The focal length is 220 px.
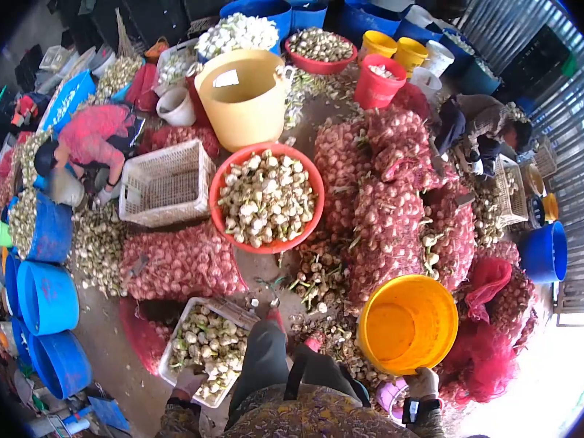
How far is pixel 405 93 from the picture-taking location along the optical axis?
4.116ft

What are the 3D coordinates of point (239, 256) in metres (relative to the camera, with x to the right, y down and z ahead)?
(-0.288, 0.202, 1.189)

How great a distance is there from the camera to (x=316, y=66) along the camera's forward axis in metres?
1.339

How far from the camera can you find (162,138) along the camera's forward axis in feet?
4.068

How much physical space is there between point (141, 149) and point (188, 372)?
149.2cm

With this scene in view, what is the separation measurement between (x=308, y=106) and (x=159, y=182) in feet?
3.578

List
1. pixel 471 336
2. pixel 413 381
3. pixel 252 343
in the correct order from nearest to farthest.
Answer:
pixel 413 381 < pixel 252 343 < pixel 471 336

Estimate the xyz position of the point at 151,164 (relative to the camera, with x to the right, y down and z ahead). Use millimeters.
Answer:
(-797, -310, 1063)

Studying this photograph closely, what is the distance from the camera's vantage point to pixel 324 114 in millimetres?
1384

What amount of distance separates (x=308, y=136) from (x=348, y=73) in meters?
0.741

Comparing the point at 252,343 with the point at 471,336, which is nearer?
the point at 252,343

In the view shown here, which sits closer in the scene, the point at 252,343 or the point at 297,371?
the point at 297,371

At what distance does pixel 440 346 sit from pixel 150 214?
1336 mm

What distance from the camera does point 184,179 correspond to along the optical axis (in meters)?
1.247

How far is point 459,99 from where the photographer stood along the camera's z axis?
101.9 centimetres

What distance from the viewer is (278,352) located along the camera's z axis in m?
0.585

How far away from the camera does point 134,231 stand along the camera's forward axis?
115.7 centimetres

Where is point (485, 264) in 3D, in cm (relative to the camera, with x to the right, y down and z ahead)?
(120.4, 28.2, 98.8)

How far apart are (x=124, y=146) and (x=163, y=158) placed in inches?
15.60

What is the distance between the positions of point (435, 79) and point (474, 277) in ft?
5.107

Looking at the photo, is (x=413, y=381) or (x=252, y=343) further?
(x=252, y=343)

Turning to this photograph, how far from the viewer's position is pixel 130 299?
1.047 meters

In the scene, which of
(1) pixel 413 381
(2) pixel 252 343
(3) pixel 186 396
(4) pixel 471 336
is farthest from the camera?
(4) pixel 471 336
